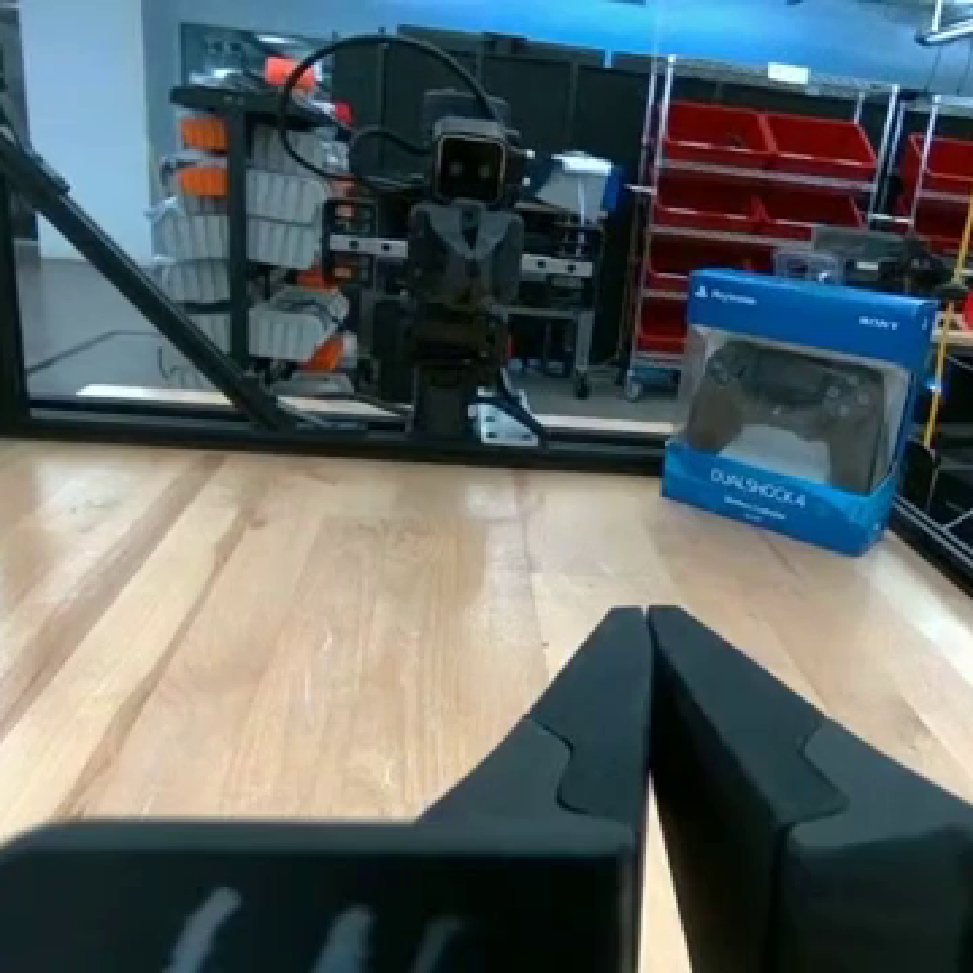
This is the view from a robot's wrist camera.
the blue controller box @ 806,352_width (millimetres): 171
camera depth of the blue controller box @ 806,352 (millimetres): 623
